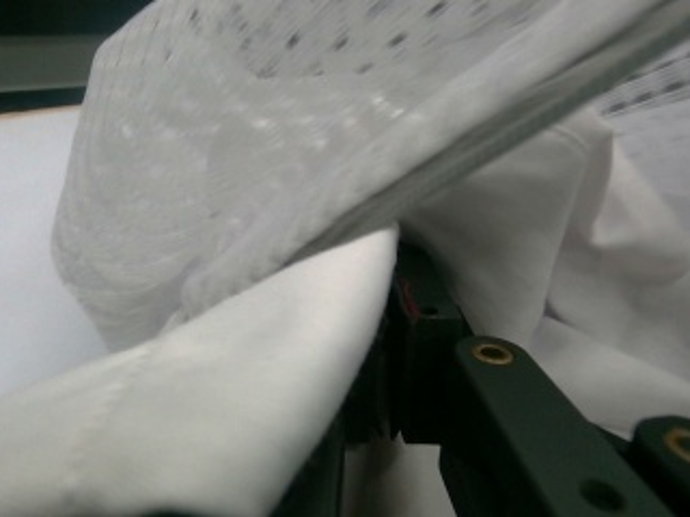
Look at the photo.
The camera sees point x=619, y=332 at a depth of 7 inches.
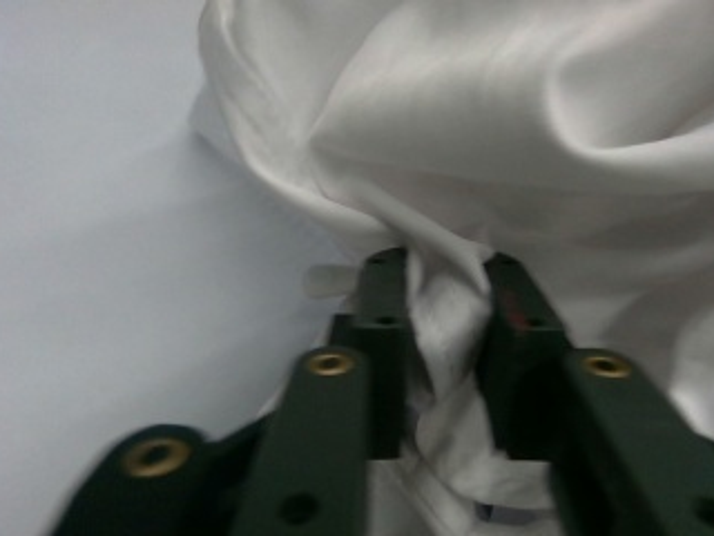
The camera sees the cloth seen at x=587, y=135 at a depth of 3 inches.
